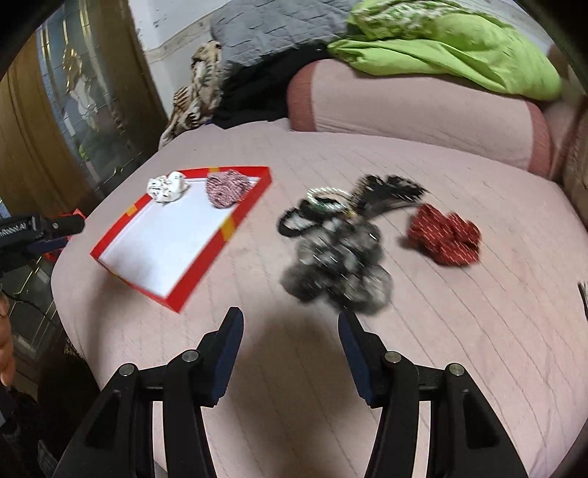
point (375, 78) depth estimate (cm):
40.3
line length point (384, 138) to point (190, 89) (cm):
74.2
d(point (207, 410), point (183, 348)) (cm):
6.9
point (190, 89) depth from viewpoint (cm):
64.6
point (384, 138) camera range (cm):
44.4
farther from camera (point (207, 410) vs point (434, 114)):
point (434, 114)
